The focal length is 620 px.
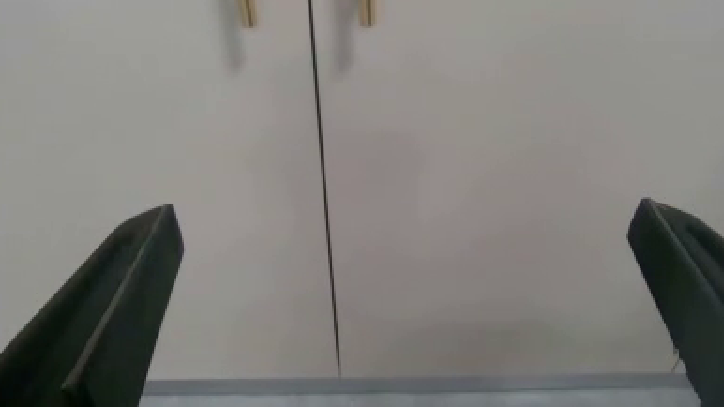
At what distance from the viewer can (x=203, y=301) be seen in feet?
2.028

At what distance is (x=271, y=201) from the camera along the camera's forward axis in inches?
21.16

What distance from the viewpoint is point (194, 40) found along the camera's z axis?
44.3cm

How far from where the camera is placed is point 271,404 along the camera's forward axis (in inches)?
31.61

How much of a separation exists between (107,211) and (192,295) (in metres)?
0.124

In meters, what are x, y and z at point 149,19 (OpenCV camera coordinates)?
(-0.149, -0.128, 0.433)

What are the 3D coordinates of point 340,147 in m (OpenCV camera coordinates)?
(-0.018, -0.045, 0.502)

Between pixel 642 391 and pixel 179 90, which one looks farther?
pixel 642 391

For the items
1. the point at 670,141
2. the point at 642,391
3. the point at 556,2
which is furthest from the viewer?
the point at 642,391

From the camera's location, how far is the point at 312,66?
0.458 m

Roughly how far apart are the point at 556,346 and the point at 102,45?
0.546m

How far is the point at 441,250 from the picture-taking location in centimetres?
57.9

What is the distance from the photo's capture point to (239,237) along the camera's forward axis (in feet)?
1.846

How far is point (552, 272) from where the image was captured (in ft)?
1.981

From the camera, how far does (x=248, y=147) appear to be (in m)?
0.500

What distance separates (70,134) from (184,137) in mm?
92

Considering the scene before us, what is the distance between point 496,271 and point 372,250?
12.7 centimetres

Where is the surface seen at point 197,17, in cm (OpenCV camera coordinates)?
(-11.5, -12.9, 43.3)

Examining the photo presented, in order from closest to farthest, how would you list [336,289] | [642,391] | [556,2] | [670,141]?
[556,2] < [670,141] < [336,289] < [642,391]

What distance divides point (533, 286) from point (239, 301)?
30.2 centimetres

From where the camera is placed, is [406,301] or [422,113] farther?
[406,301]

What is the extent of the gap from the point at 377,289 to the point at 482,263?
0.108 meters

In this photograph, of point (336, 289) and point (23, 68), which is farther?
point (336, 289)
